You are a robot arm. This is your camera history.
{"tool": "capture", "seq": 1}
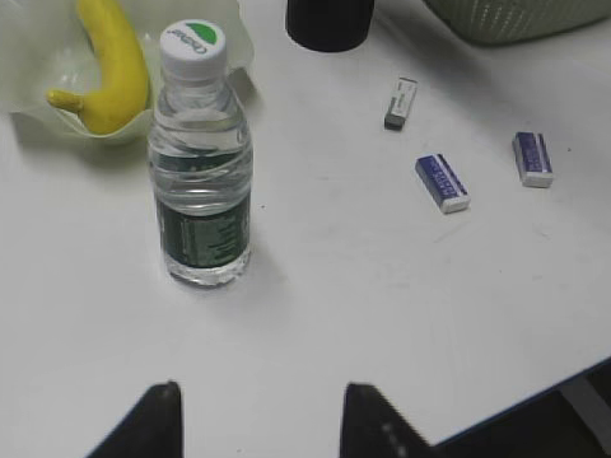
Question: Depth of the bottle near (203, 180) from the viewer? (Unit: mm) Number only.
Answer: 325

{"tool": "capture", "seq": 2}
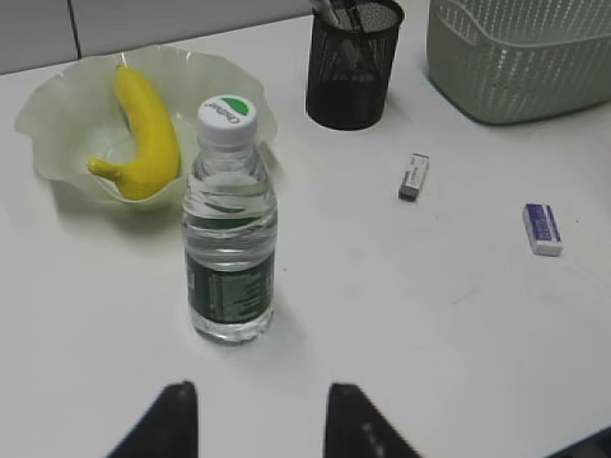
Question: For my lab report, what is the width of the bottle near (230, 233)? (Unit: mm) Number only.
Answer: 54

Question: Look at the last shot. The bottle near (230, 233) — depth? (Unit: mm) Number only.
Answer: 349

